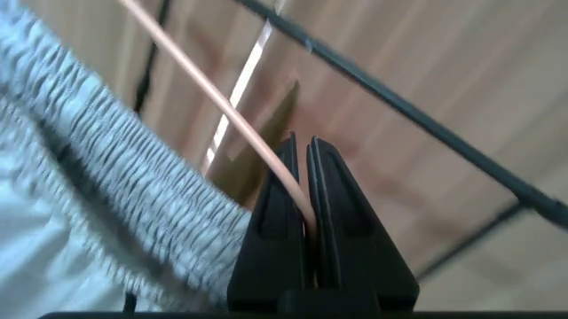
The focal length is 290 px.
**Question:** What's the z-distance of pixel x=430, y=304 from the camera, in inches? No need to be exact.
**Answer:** Estimated at 40 inches.

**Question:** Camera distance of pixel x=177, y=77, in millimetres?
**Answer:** That's 832 millimetres.

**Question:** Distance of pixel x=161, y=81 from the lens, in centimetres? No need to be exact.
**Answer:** Estimated at 86 centimetres.

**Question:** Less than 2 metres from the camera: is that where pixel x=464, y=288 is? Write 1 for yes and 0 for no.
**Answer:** 1

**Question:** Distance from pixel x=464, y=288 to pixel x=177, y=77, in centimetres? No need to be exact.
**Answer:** That's roughly 115 centimetres.

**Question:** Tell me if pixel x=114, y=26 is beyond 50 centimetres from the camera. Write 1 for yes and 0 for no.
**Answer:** 1

